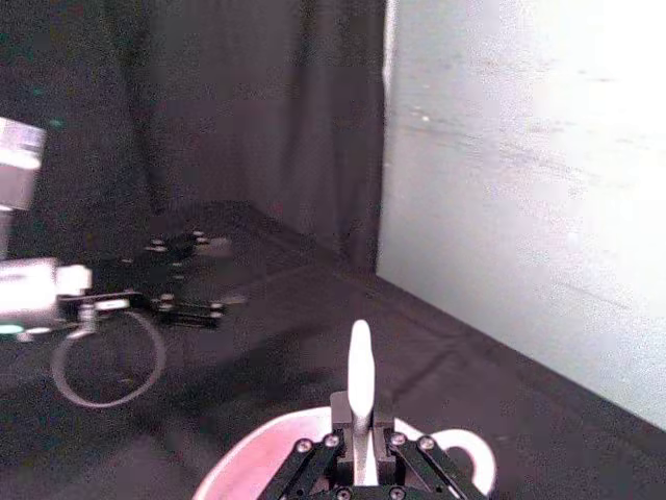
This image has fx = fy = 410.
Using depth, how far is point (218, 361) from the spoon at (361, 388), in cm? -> ~33.8 cm.
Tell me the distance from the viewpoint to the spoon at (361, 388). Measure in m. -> ~0.144 m.
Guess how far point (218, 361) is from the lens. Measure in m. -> ~0.445 m.
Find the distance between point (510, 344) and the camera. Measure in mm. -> ~825 mm.
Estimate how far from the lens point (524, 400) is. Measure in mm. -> ~403 mm.
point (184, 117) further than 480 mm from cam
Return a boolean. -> True
